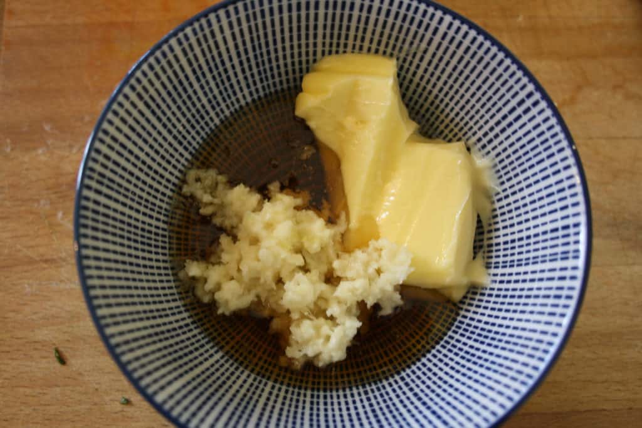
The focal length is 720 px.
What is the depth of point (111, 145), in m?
0.16
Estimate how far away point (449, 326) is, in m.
0.18
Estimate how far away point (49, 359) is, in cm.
18.0
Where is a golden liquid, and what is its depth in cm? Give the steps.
Location: (316, 175)
Opposite edges: (221, 126), (367, 380)
Apparent size = √((367 − 221)² + (380 − 126)²) = 293 px
Actual size ≈ 7.7 cm
Depth = focal length × actual size ÷ apparent size = 720 × 7.7 ÷ 293 = 18.9 cm
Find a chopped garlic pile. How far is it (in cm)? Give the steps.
Location: (291, 267)
Opposite edges: (183, 192), (387, 314)
Apparent size = √((387 − 183)² + (314 − 192)²) = 238 px
Actual size ≈ 5.8 cm
Depth = focal length × actual size ÷ apparent size = 720 × 5.8 ÷ 238 = 17.5 cm
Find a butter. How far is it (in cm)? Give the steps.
Location: (397, 171)
Opposite edges: (322, 59), (474, 283)
Apparent size = √((474 − 322)² + (283 − 59)²) = 271 px
Actual size ≈ 6.9 cm
Depth = focal length × actual size ÷ apparent size = 720 × 6.9 ÷ 271 = 18.3 cm
